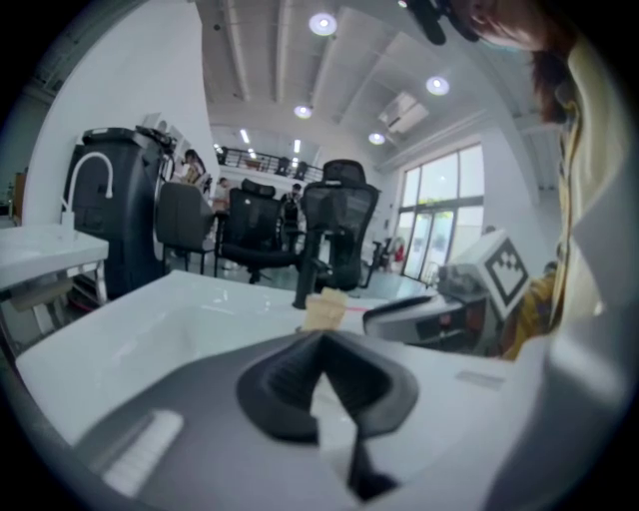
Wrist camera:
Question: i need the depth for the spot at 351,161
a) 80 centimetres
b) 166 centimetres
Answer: a

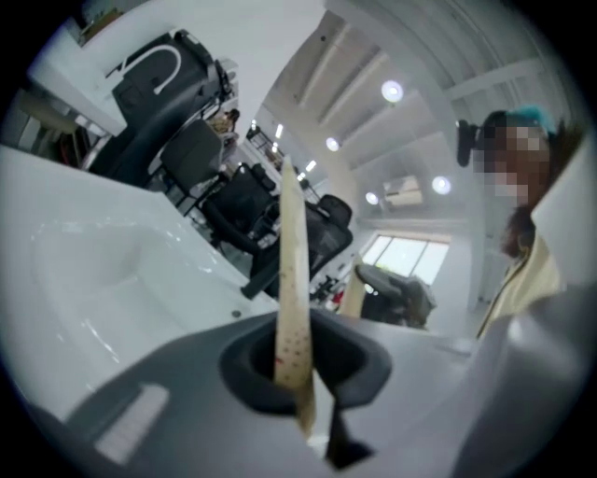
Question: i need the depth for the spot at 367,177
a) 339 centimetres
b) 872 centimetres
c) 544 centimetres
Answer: c

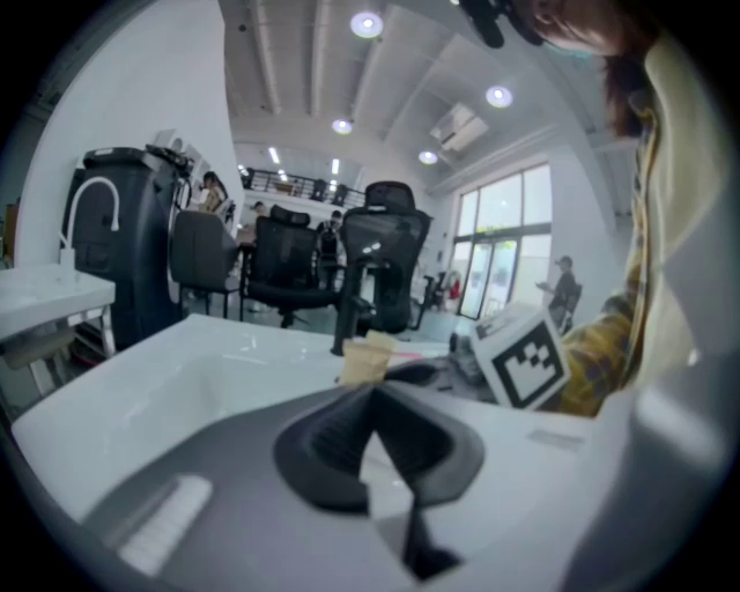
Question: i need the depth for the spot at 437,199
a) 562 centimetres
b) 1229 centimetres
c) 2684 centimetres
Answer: a

